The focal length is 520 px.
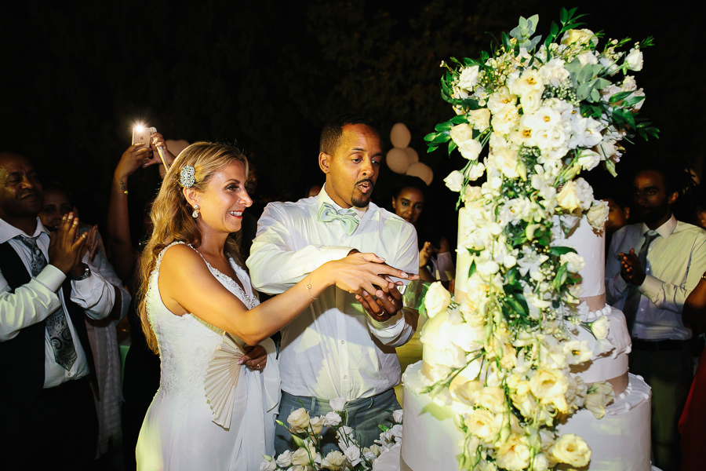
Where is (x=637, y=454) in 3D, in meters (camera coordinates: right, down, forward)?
(0.89, 0.68, 1.62)

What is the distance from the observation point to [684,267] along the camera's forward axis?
163 inches

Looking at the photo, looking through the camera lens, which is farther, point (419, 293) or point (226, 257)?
point (226, 257)

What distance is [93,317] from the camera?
3.62 m

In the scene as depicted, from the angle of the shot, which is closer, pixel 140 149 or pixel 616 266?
pixel 140 149

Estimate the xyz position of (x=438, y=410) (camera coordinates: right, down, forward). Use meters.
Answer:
(0.27, 0.54, 1.62)

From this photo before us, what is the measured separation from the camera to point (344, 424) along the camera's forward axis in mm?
2070

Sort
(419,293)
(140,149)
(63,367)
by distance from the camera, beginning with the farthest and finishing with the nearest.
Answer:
(140,149) > (63,367) > (419,293)

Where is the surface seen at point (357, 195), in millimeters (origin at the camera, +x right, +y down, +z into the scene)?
(24, -222, 2854)

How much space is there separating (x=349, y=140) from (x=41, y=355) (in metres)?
2.23

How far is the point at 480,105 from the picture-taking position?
1.64 meters

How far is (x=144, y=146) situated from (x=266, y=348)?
1996 mm

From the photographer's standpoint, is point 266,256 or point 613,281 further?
point 613,281

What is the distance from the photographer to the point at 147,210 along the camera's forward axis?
4113 millimetres

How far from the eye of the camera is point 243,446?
8.13ft

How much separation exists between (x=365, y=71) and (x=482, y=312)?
11.5 metres

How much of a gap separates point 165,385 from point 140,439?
270 millimetres

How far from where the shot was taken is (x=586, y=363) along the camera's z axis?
1.61 metres

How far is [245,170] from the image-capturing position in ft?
8.77

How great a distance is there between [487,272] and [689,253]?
3.63 metres

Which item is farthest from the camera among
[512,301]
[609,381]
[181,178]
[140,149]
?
[140,149]

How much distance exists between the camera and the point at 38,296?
2.99 meters

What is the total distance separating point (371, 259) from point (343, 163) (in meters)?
1.06
